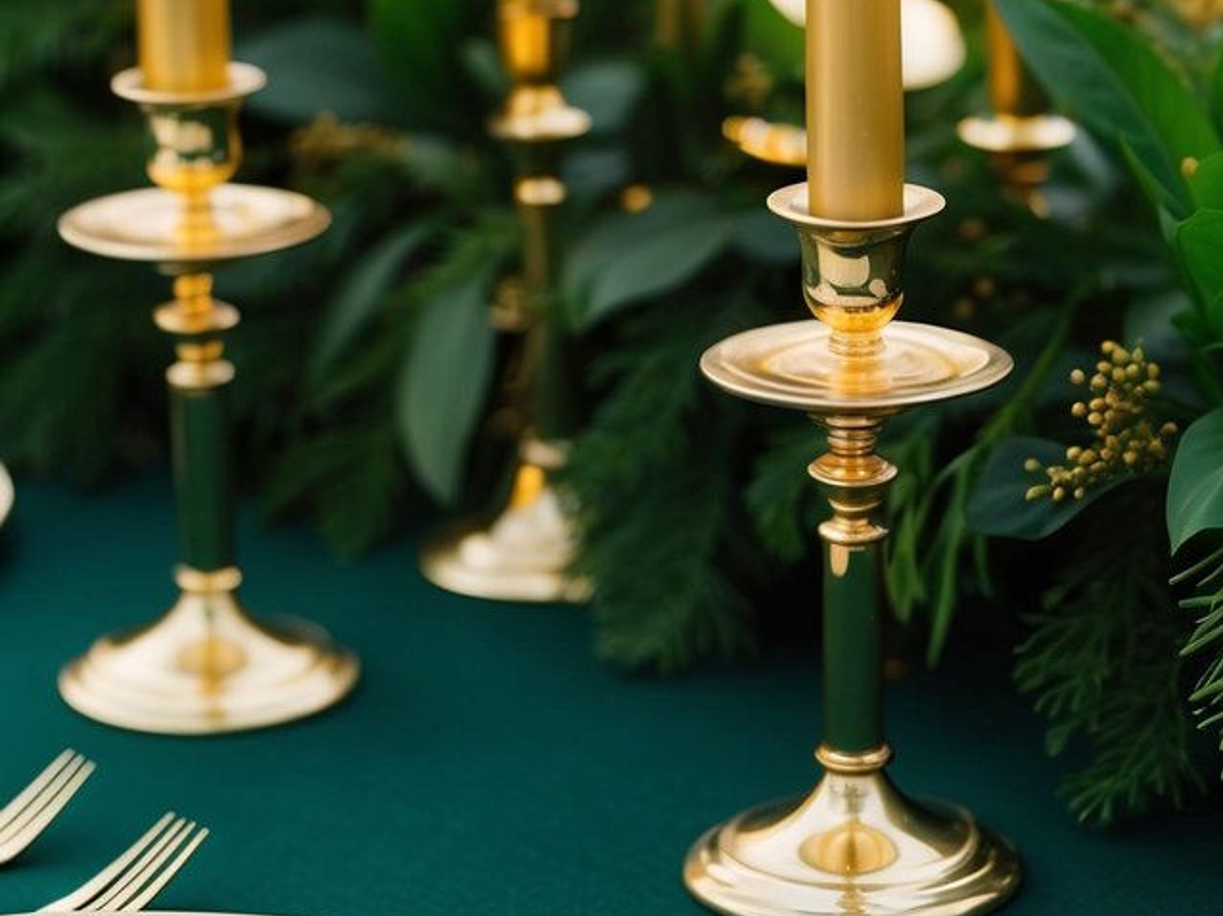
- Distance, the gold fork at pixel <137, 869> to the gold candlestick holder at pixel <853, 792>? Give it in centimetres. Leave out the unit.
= 17.1
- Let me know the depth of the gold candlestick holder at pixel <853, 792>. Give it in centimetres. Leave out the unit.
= 100.8
